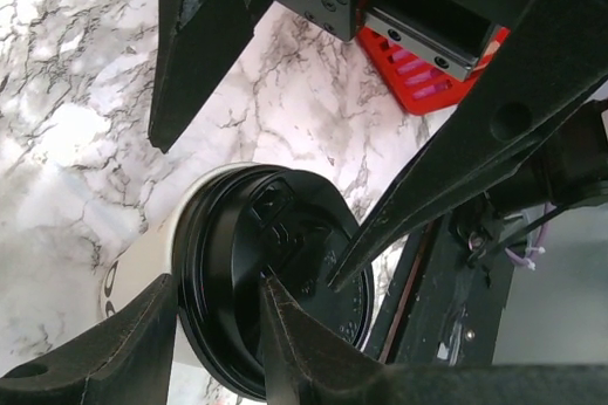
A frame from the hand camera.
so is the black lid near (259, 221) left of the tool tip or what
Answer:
No
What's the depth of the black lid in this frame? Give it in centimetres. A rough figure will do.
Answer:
16
